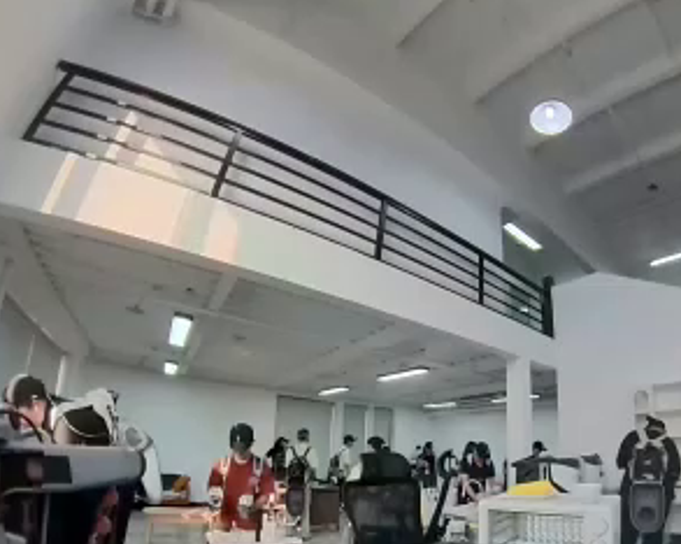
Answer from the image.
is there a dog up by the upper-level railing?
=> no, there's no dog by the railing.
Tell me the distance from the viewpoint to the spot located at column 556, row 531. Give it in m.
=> From the lens, the spot located at column 556, row 531 is about 0.81 m away.
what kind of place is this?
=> a busy indoor workspace with a mezzanine
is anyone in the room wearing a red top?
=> yes, someone near the middle left has a red top on.
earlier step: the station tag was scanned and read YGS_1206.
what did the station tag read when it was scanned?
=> the station tag read YGS_1206.
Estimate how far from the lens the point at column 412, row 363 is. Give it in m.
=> The z-distance from the camera to the point at column 412, row 363 is 5.34 m.
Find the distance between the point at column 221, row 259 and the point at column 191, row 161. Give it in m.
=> From the point at column 221, row 259 to the point at column 191, row 161 it is 1.00 m.
